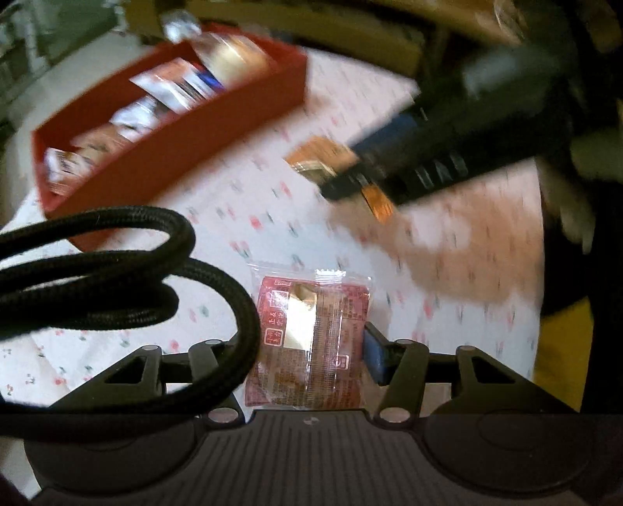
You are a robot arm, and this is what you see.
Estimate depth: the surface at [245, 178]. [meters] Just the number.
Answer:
0.24
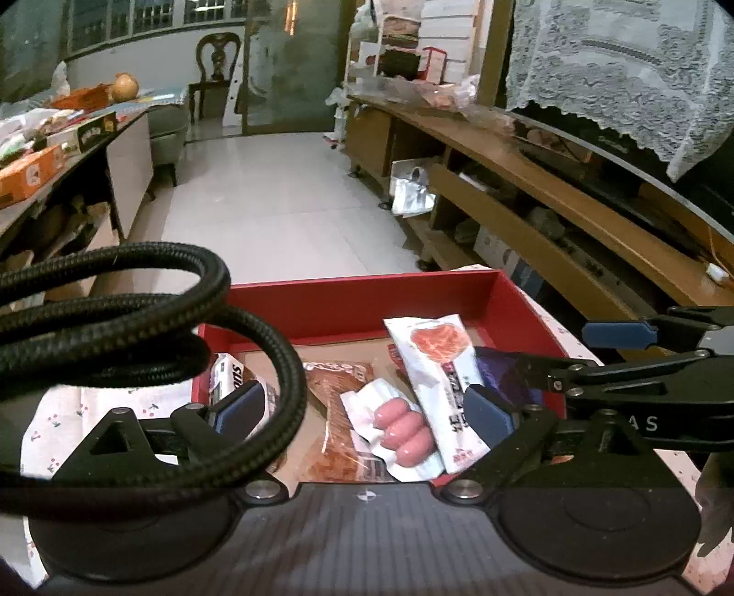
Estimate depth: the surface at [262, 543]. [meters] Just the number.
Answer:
0.04
